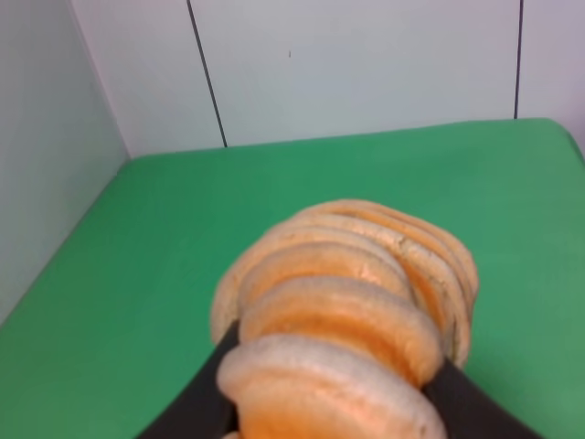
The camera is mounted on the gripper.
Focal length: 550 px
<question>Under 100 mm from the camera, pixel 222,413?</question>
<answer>yes</answer>
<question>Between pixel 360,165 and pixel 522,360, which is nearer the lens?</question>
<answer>Going with pixel 522,360.</answer>
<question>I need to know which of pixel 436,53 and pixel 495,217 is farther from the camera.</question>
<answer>Pixel 436,53 is further.</answer>
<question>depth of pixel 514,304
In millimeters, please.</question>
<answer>That's 334 mm.</answer>
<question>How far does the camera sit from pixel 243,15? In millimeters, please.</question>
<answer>Roughly 500 mm.</answer>
